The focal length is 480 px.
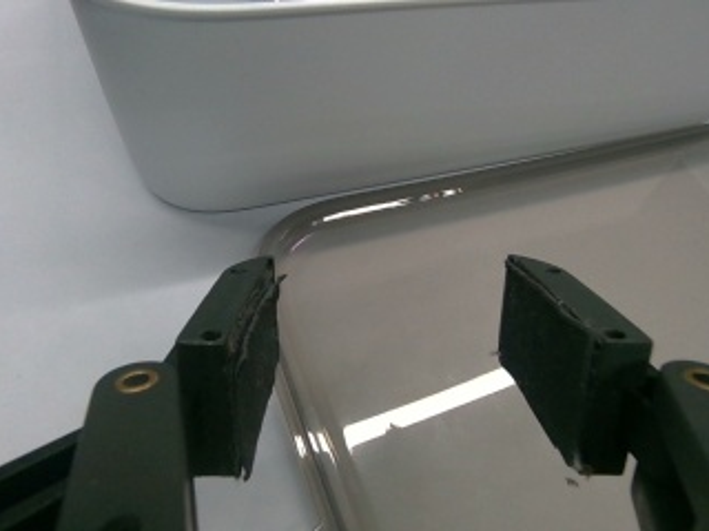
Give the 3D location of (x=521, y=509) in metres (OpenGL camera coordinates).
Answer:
(0.045, -0.065, -0.129)

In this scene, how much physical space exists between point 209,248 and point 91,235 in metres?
0.041

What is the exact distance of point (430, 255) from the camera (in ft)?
0.583

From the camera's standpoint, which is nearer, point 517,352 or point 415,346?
point 517,352

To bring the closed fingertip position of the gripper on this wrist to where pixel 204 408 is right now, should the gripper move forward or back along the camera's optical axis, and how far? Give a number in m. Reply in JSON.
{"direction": "back", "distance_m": 0.044}

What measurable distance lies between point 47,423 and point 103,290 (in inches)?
1.69

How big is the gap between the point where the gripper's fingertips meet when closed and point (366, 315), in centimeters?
4.6

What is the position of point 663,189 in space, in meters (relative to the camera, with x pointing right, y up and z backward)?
(0.140, 0.035, -0.220)

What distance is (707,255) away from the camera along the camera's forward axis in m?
0.198

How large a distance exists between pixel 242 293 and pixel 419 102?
4.17 inches

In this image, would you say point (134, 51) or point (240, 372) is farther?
point (134, 51)

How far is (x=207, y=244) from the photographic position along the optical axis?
0.548 feet

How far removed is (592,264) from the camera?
186mm

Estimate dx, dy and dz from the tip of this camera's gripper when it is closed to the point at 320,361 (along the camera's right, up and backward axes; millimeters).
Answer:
(-17, -22, -33)

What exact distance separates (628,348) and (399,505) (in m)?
0.079

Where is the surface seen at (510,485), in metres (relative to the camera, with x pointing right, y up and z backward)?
(0.043, -0.060, -0.132)

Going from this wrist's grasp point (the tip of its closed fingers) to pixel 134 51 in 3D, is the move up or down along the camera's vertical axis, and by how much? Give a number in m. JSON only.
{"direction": "up", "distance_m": 0.061}

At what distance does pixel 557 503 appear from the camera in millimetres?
131

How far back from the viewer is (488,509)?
128 mm

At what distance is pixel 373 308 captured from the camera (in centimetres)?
16.1

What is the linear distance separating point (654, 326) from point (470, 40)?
118 mm

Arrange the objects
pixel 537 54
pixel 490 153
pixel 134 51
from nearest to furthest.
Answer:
pixel 134 51
pixel 537 54
pixel 490 153

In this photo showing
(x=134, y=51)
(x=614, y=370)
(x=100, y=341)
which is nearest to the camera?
(x=614, y=370)

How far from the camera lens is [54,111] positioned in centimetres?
19.9

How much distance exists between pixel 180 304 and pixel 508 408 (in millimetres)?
107

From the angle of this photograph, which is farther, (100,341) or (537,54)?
(537,54)

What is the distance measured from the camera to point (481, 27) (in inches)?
5.65
